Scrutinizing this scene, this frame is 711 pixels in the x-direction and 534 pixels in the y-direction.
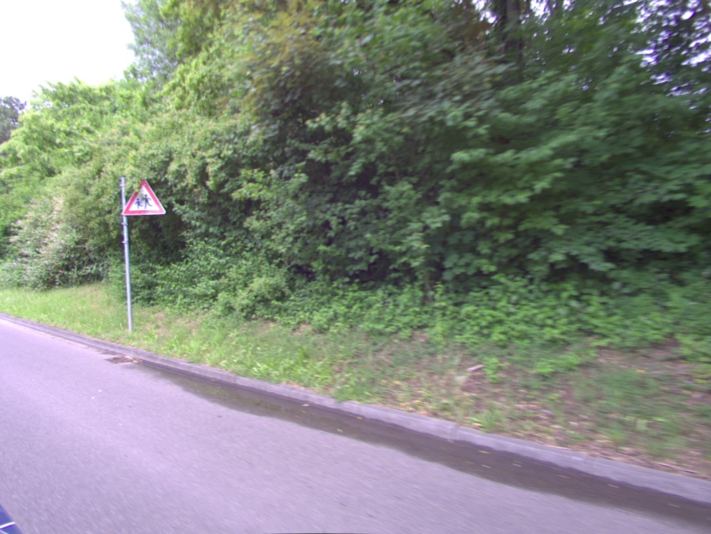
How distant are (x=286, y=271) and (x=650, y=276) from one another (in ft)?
17.5

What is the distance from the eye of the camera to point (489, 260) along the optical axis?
18.0 feet

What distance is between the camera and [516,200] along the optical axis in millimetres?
5202

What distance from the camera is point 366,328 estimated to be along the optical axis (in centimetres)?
620

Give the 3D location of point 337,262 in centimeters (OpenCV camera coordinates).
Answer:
(-29, -7, 691)

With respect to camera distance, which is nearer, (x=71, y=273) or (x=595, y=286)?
(x=595, y=286)

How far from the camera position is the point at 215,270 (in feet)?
28.8

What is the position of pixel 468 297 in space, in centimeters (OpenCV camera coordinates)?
(142, 38, 575)

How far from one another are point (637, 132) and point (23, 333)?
12952 mm

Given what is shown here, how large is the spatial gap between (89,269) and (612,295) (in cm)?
1559

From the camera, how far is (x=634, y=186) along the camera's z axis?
524 centimetres

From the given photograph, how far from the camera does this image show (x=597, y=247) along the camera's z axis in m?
4.86

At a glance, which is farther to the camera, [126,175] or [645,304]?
[126,175]

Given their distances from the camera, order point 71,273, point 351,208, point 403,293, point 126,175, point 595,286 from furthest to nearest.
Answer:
point 71,273, point 126,175, point 403,293, point 351,208, point 595,286

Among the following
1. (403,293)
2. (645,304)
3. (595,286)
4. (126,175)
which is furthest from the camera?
(126,175)

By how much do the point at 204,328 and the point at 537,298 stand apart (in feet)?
18.3

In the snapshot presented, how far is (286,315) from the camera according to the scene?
7.25m

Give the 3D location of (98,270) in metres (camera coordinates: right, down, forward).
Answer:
(-8.78, 0.12, 14.55)

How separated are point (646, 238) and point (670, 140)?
148 cm

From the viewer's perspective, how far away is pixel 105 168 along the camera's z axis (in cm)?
981

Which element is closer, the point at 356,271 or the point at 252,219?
the point at 356,271

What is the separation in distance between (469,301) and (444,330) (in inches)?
26.5

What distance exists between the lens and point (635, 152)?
5934mm
